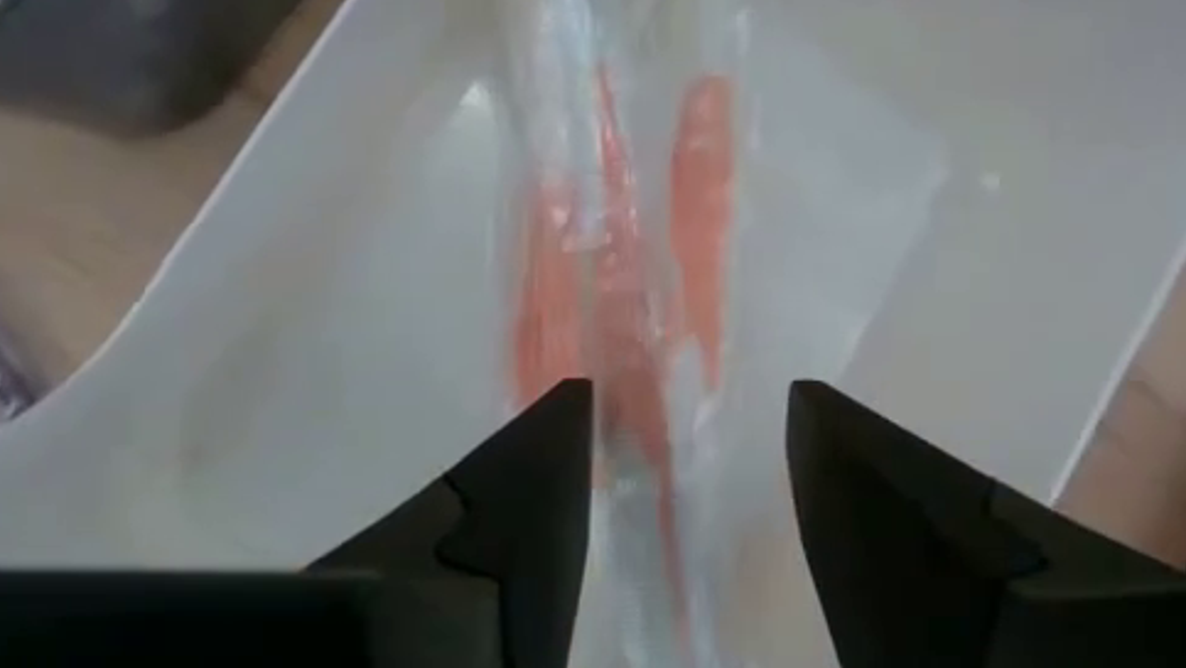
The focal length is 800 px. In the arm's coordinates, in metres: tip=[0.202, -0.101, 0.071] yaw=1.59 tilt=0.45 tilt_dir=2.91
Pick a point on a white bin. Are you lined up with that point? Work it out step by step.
White bin: at (1108, 175)
Where the gripper would land: (642, 388)
Gap right in the image ≈ 0.131 m
Gap up in the image ≈ 0.053 m
Image right, in the arm's axes = (cos(yaw), sin(yaw)) = (cos(1.59), sin(1.59)) = (-0.019, 1.000)
Image up, in the arm's axes = (-sin(yaw), cos(yaw)) = (-1.000, -0.019)
Move = gap right × image right + gap up × image up = 0.131 × (-0.019, 1.000) + 0.053 × (-1.000, -0.019) = (-0.055, 0.130) m
New position = tip + move = (0.202, -0.101) + (-0.055, 0.130) = (0.147, 0.029) m
Length of the move = √((-0.055)² + 0.130²) = 0.141 m
Lined up (within 0.02 m)? 0.141 ≥ 0.02, so no
